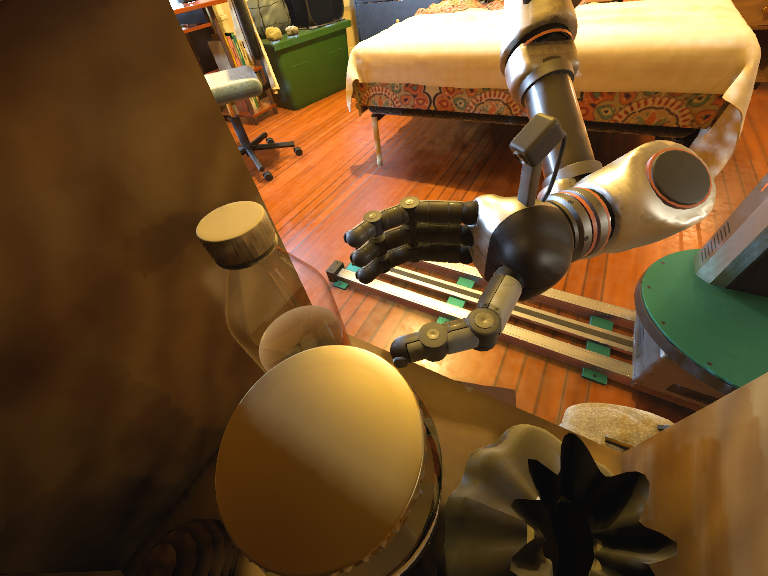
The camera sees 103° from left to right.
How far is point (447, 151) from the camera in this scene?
1.843 m

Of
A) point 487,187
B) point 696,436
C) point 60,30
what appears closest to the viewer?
point 60,30

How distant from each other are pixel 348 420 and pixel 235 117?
2.163 meters

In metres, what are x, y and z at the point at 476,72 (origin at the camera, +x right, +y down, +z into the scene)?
(0.370, -0.863, 1.221)

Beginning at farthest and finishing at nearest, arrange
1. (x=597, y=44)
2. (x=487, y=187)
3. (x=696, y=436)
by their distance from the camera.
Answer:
1. (x=487, y=187)
2. (x=597, y=44)
3. (x=696, y=436)

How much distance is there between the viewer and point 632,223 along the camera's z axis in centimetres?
23.2

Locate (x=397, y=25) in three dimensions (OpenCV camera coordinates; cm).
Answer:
(6.7, -130.8, 151.9)

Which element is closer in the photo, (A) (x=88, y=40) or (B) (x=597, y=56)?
(A) (x=88, y=40)

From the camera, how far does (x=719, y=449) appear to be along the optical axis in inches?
5.64

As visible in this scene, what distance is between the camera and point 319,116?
2.502 m

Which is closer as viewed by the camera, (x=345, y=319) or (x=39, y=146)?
(x=39, y=146)

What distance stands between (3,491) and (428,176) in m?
1.739

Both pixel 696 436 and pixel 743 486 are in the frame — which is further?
pixel 696 436

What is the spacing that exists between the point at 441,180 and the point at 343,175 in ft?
1.892

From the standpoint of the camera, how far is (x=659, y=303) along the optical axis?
2.307 ft

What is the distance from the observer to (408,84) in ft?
4.539

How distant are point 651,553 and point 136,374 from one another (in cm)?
26.3

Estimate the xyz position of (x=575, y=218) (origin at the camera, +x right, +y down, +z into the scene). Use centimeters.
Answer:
(14.4, -5.2, 22.9)

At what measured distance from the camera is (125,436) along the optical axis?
19.4cm

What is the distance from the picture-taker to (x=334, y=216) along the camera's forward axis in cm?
152.7

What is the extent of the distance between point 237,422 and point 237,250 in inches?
3.19

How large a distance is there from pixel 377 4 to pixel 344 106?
0.808 meters

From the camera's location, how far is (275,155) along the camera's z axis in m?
2.094
